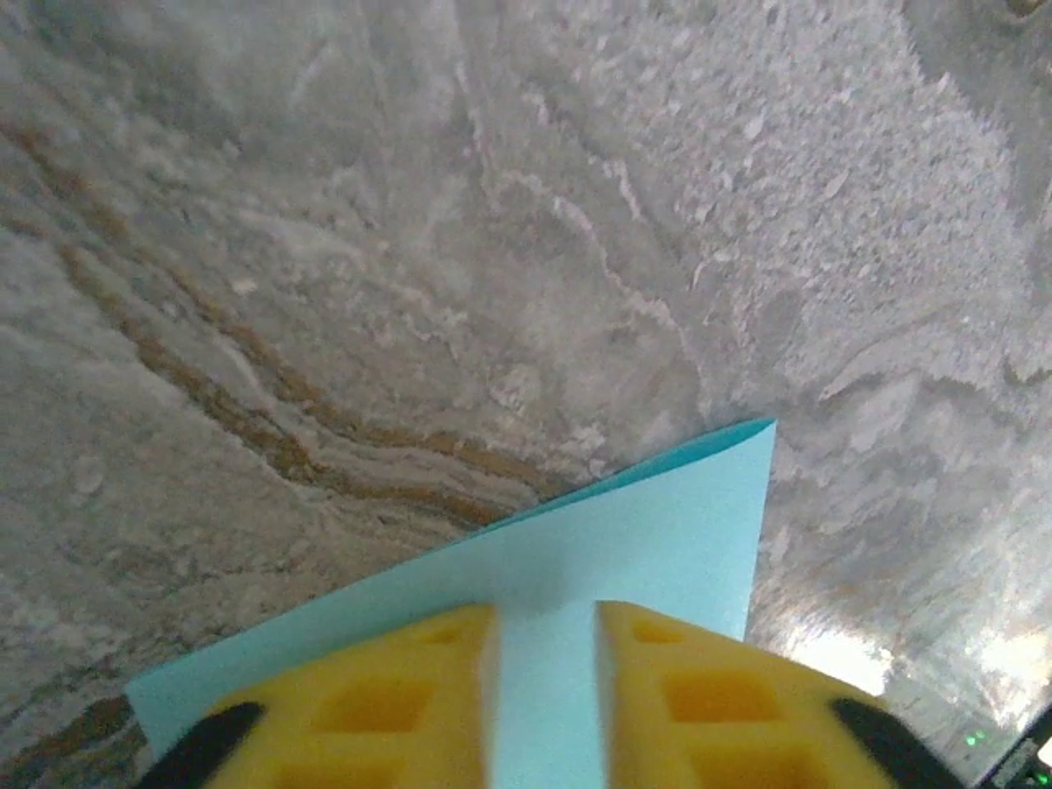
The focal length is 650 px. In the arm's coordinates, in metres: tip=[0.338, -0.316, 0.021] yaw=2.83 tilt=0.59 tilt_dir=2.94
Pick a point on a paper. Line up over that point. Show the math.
Paper: pixel (663, 535)
Going straight down, the gripper lands at: (526, 619)
Gap right in the picture ≈ 0.027 m
Gap up in the picture ≈ 0.005 m
Picture right, in the arm's axes = (cos(yaw), sin(yaw)) = (cos(2.83), sin(2.83)) = (-0.952, 0.307)
Picture up, in the arm's axes = (-sin(yaw), cos(yaw)) = (-0.307, -0.952)
Move = gap right * picture right + gap up * picture up = 0.027 * (-0.952, 0.307) + 0.005 * (-0.307, -0.952) = (-0.027, 0.004) m
Target = tip + move = (0.338, -0.316) + (-0.027, 0.004) = (0.311, -0.312) m
Length of the move = sqrt((-0.027)^2 + 0.004^2) = 0.027 m
Lined up already (within 0.02 m)? 0.027 >= 0.02, so no
